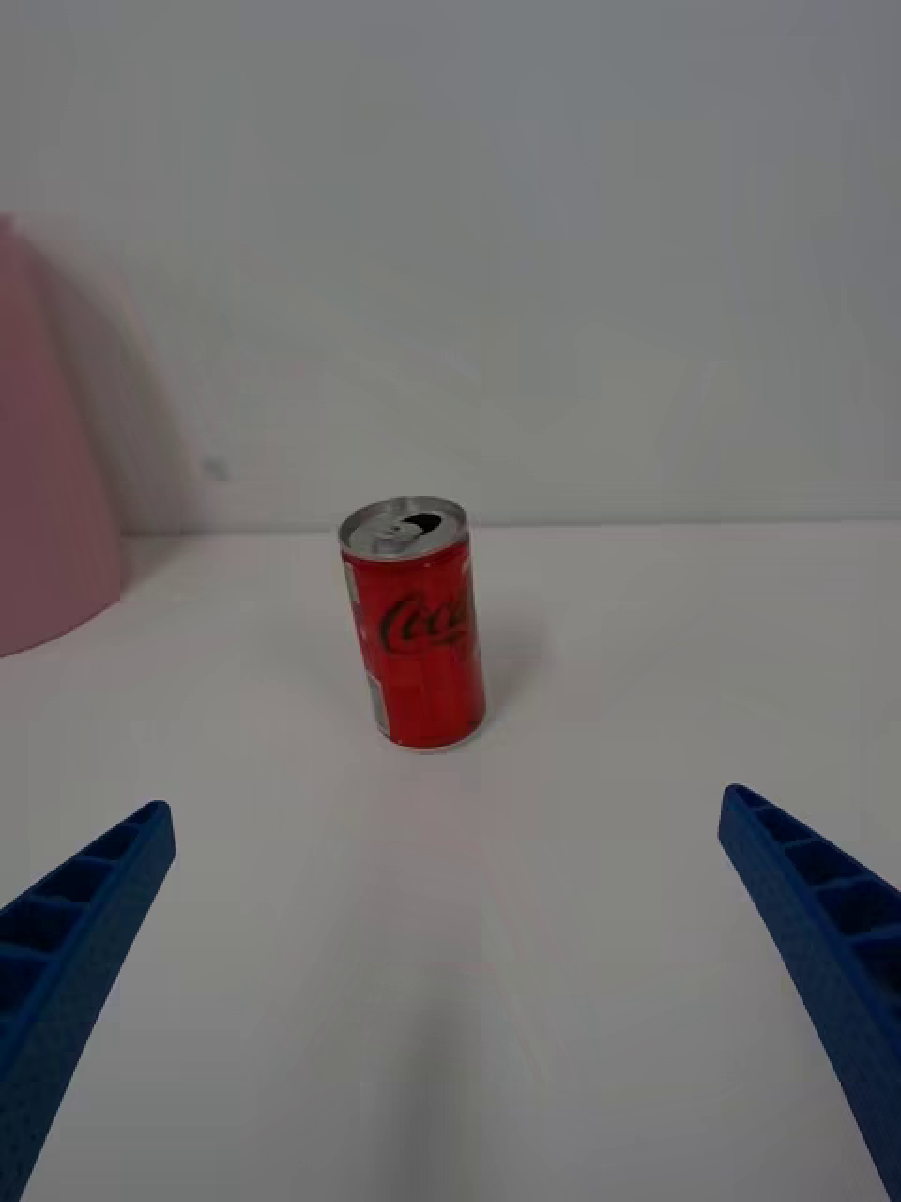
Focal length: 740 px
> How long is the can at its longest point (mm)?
113 millimetres
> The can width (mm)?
50 millimetres
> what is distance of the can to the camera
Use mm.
295 millimetres
